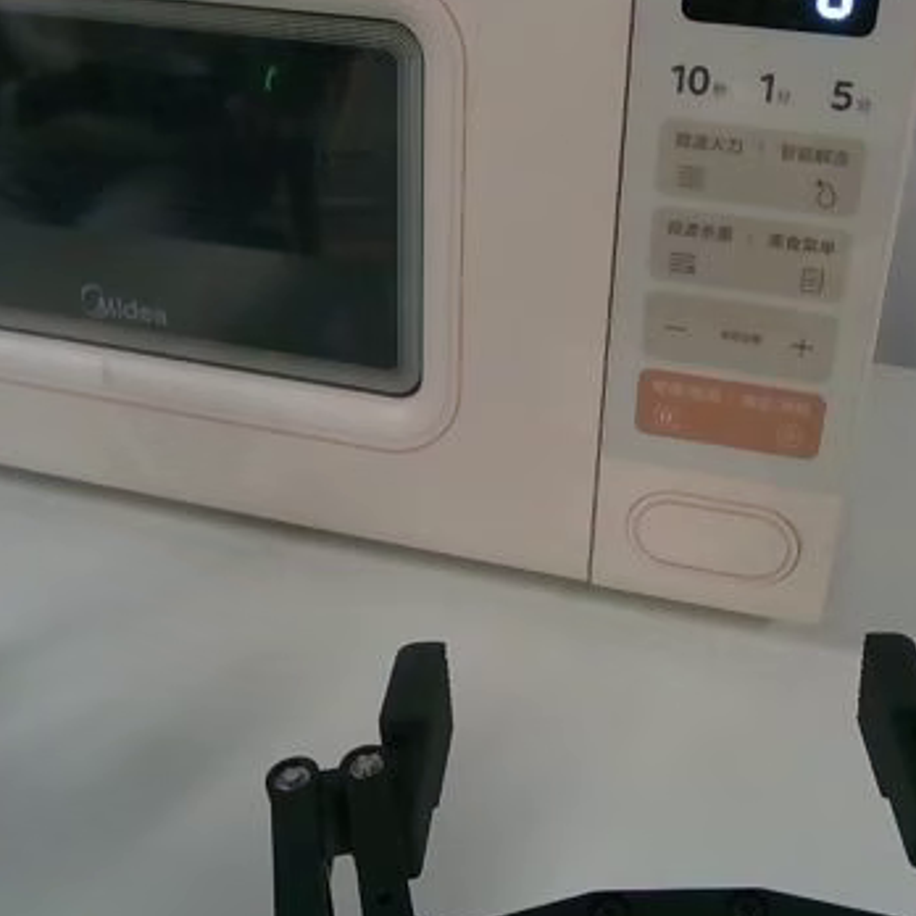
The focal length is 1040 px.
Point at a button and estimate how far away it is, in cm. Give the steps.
Position in the image: (719, 533)
Endpoints: (627, 523), (798, 552)
Apparent size = √((798 − 627)² + (552 − 523)²) = 173 px
Physical size ≈ 5.8 cm
Distance from the camera = focal length × physical size / apparent size = 1040 × 5.8 / 173 = 34.9 cm
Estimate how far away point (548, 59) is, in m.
0.30
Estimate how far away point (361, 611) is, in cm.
36.0
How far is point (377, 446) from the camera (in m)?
0.36
